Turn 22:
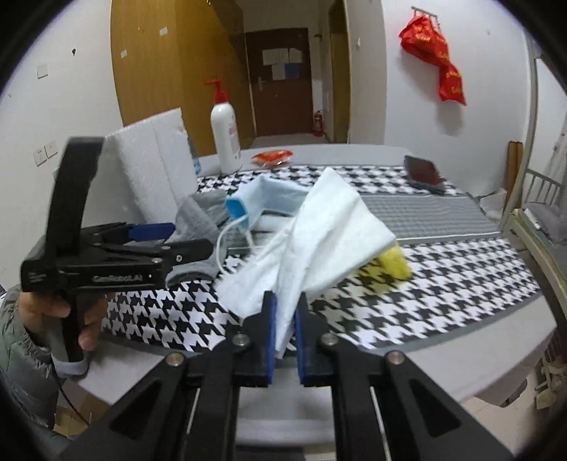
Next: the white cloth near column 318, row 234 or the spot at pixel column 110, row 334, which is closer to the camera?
The white cloth near column 318, row 234.
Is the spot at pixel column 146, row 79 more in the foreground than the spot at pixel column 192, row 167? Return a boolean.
False
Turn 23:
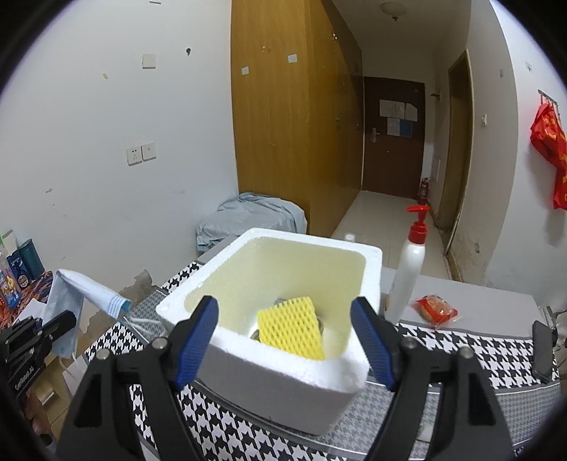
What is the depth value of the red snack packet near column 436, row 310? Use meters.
0.303 metres.
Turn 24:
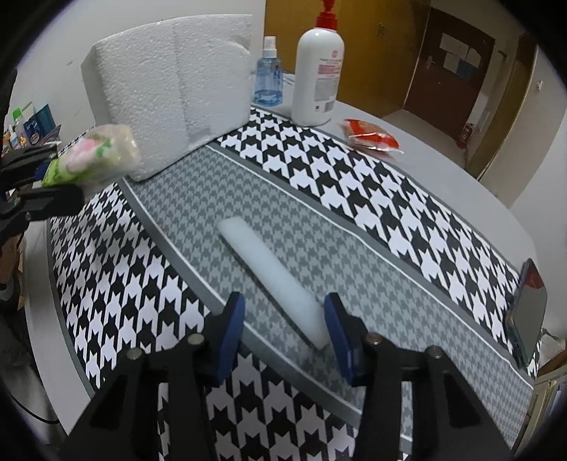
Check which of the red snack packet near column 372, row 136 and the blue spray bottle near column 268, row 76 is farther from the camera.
The blue spray bottle.
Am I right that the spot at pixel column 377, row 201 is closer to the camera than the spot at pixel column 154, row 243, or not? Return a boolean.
False
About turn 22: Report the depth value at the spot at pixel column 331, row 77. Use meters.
2.180 metres.
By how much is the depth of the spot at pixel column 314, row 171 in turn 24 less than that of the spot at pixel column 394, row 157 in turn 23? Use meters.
2.909 metres.
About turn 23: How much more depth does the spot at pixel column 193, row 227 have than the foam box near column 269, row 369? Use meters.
1.205 metres.
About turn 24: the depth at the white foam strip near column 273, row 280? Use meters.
0.126 metres.
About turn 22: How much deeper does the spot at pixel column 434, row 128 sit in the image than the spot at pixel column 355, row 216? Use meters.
0.925 metres.
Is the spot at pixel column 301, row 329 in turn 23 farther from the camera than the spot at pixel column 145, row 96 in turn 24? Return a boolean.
True
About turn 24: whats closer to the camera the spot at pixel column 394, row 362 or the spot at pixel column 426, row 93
The spot at pixel column 394, row 362.
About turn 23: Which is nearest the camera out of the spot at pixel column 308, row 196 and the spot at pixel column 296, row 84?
The spot at pixel column 296, row 84.
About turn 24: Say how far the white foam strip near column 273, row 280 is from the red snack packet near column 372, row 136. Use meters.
0.202 metres.
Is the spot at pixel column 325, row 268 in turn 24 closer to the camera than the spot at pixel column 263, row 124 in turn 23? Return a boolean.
True
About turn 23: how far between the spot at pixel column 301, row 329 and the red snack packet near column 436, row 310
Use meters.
0.258 metres.
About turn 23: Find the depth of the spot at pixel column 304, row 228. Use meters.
1.451 metres.
